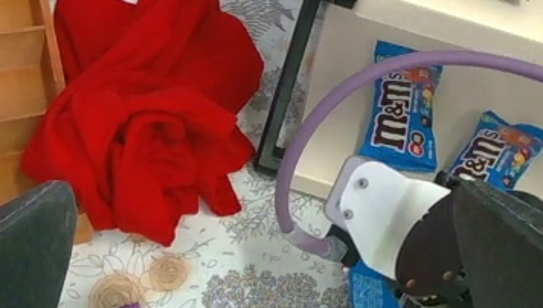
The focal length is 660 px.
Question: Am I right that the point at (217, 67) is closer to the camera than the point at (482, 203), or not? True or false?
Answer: false

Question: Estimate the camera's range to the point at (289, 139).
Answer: 55.4 cm

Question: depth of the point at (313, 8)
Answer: 50.7 cm

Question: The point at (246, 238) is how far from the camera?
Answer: 51.8 cm

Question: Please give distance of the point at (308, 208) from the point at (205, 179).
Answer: 9.4 cm

